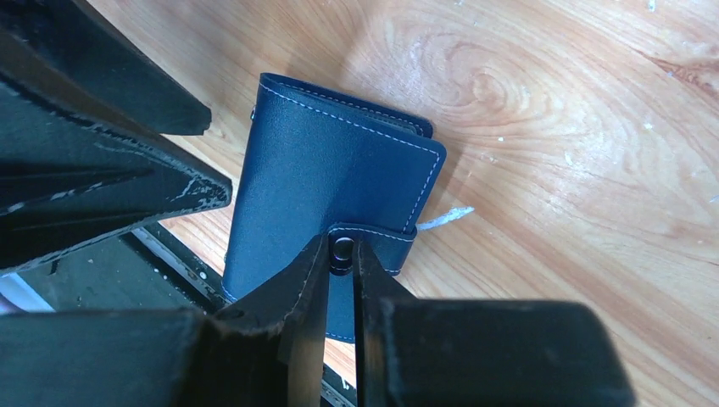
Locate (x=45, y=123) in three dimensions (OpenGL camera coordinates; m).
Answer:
(-0.081, 0.020, -0.094)

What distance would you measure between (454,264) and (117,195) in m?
0.134

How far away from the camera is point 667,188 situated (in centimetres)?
12.3

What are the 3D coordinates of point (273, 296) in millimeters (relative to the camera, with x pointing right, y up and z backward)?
(-20, -23, -87)

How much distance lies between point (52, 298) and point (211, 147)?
0.759ft

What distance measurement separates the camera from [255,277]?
165mm

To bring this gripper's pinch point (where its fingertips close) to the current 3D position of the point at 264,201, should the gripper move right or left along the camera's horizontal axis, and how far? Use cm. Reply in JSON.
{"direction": "left", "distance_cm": 3.2}

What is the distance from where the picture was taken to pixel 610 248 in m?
0.135

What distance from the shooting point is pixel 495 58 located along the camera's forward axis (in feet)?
0.438

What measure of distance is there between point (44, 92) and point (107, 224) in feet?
0.177

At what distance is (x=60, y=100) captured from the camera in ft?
0.297

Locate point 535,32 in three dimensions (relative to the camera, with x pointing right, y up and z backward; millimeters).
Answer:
(63, 59, -127)

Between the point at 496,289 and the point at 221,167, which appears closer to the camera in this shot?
the point at 496,289

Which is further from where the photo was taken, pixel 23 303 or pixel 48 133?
pixel 23 303

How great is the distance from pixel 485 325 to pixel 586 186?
0.410 feet

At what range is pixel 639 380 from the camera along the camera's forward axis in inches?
5.63

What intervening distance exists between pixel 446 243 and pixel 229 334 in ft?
0.423

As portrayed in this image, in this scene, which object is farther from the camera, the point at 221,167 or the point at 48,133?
the point at 221,167

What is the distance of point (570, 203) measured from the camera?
13.7cm

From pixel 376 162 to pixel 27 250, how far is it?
11.7cm

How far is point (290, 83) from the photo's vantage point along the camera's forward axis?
0.146 meters

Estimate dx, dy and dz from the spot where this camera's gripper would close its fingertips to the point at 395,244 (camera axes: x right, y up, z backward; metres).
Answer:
(0.022, 0.000, 0.000)

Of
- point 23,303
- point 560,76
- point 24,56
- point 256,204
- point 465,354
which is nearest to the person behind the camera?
point 465,354

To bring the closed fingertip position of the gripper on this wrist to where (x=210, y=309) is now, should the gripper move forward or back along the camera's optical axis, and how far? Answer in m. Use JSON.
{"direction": "forward", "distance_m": 0.089}

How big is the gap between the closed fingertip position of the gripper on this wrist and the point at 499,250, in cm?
6.6

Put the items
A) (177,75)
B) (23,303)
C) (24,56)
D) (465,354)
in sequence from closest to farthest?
(465,354)
(24,56)
(177,75)
(23,303)

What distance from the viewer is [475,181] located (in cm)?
14.8
